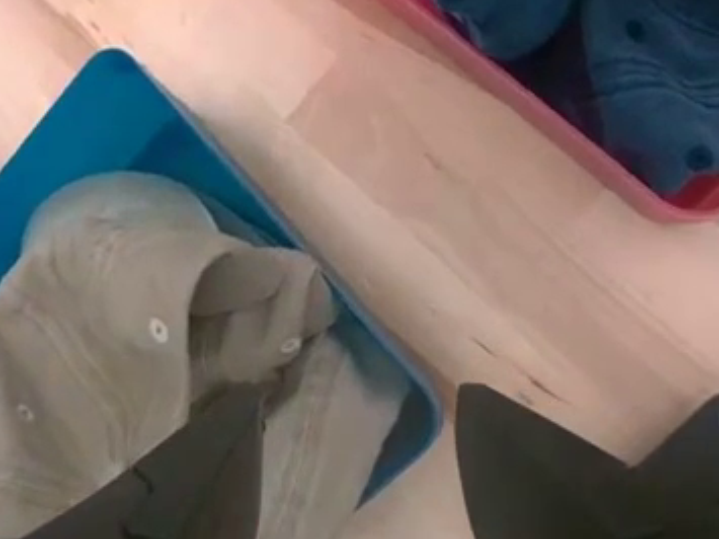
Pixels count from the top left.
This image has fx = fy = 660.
Prompt: Which half, bottom or top, does the blue tray at <116, 126> occupy after the frame is given a three-quarter turn clockwise?
Response: bottom

Prompt: I want to add a text label beside the blue hat at <715, 33> on its side away from the gripper. Should it go to the right or left of the blue hat at <715, 33>?
Response: right

